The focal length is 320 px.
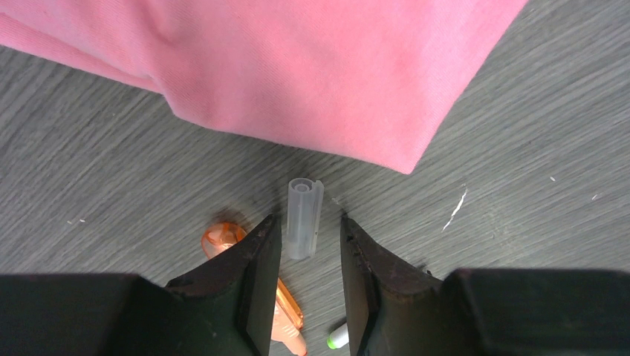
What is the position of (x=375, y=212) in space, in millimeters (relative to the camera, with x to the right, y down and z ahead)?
(28, 15, 147)

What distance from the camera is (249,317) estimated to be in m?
0.066

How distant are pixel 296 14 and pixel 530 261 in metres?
0.167

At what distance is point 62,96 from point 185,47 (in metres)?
0.060

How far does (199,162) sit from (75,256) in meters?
0.095

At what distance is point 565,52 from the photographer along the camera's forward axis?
10.7cm

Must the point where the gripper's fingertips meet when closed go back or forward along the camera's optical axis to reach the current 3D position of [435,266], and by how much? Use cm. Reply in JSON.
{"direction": "forward", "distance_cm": 1.9}

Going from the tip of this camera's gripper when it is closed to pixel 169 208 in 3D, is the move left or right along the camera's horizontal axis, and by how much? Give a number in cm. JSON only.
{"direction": "left", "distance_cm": 6.4}

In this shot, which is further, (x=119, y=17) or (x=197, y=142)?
(x=197, y=142)

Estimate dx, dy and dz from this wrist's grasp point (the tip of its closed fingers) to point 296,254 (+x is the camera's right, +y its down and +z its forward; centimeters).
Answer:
(-0.6, 1.8, 0.7)

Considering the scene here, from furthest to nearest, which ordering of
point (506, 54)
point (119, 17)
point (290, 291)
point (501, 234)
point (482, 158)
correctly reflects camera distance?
point (290, 291) → point (501, 234) → point (482, 158) → point (506, 54) → point (119, 17)

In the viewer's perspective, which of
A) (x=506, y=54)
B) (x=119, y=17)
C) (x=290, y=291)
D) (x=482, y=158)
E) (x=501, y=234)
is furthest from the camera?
(x=290, y=291)

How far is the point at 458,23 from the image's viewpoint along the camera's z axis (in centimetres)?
9.3

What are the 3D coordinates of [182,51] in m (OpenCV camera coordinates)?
(-0.039, -0.038, 0.094)

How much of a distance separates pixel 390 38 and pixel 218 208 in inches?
3.94

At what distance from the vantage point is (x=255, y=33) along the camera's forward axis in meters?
0.093

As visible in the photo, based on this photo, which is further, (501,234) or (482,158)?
(501,234)

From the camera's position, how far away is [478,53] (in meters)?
0.099

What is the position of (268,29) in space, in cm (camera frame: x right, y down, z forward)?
(-1.3, -4.4, 9.3)

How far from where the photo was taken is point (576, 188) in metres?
0.139

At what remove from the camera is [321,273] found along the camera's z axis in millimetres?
171

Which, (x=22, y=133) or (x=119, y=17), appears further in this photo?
(x=22, y=133)

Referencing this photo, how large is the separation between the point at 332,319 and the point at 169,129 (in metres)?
0.144

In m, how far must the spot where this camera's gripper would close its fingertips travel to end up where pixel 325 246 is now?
0.020

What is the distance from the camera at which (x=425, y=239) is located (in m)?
0.157

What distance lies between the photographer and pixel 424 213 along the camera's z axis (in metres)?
0.148

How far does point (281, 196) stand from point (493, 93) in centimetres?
9.2
